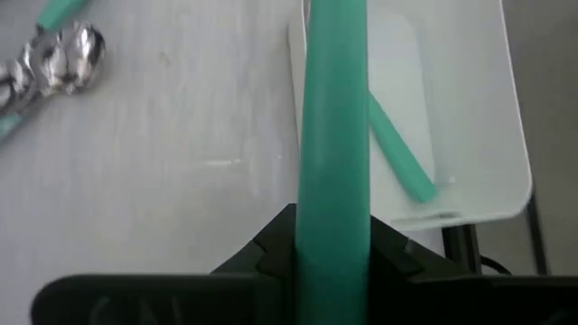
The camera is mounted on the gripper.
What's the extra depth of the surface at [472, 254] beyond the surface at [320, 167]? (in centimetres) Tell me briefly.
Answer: The surface at [472, 254] is farther from the camera than the surface at [320, 167] by 18.0cm.
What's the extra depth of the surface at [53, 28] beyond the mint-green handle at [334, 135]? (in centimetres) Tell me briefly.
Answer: The surface at [53, 28] is farther from the camera than the mint-green handle at [334, 135] by 13.2cm.
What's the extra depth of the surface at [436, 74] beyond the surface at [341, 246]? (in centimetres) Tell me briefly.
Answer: The surface at [436, 74] is farther from the camera than the surface at [341, 246] by 19.1cm.
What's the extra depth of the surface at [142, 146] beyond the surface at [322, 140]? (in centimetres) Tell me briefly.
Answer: The surface at [142, 146] is farther from the camera than the surface at [322, 140] by 14.5cm.
